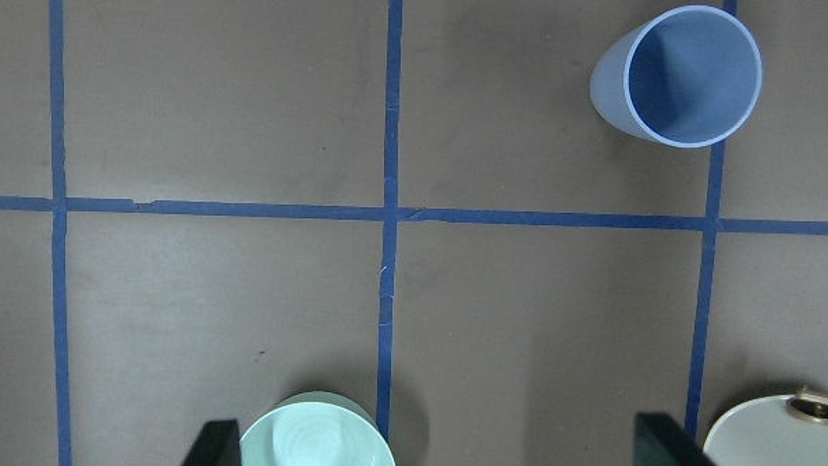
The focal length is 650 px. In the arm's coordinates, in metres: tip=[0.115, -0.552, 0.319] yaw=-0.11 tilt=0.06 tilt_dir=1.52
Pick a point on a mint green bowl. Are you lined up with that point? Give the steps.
Mint green bowl: at (319, 465)
Where the gripper would land: (405, 251)
Gap right in the image ≈ -0.070 m
Gap up in the image ≈ -0.166 m
Image right, in the arm's axes = (cos(yaw), sin(yaw)) = (cos(-0.11), sin(-0.11)) = (0.994, -0.110)
Image up, in the arm's axes = (-sin(yaw), cos(yaw)) = (0.110, 0.994)
Move = gap right × image right + gap up × image up = -0.070 × (0.994, -0.110) + (-0.166) × (0.110, 0.994) = (-0.088, -0.157) m
New position = tip + move = (0.115, -0.552) + (-0.088, -0.157) = (0.027, -0.709) m
Distance to move = √((-0.088)² + (-0.157)²) = 0.180 m
Lined up (within 0.02 m)? 0.180 ≥ 0.02, so no
